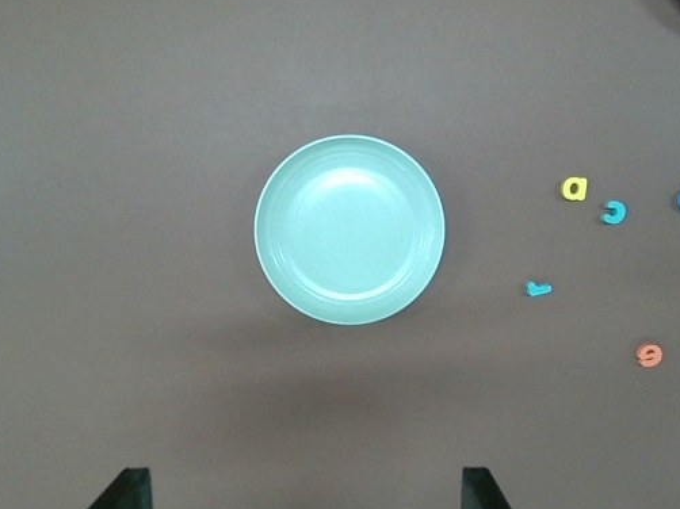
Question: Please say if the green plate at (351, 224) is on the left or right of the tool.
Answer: Right, judging by the image.

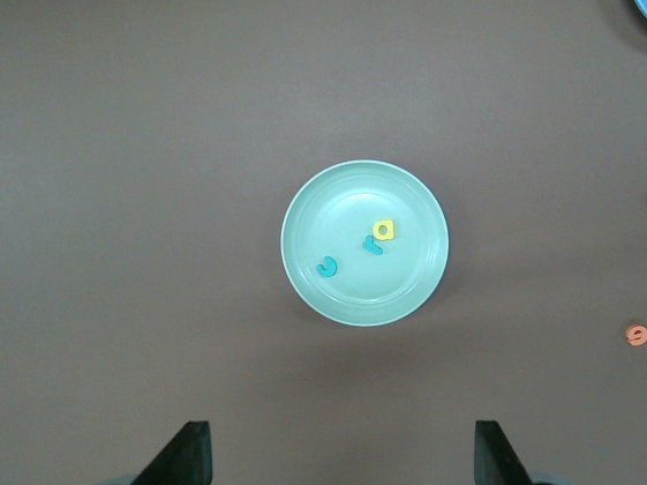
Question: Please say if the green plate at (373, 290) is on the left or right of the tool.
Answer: Right, judging by the image.

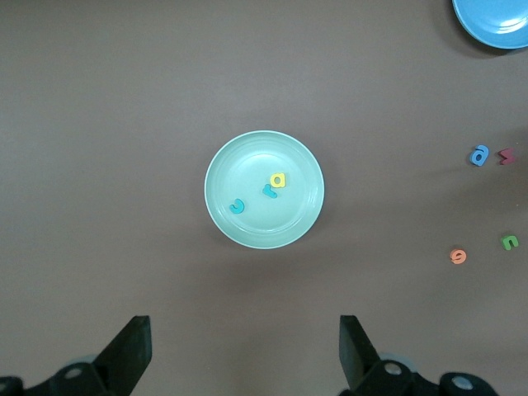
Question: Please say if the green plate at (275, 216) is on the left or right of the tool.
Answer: Right, judging by the image.

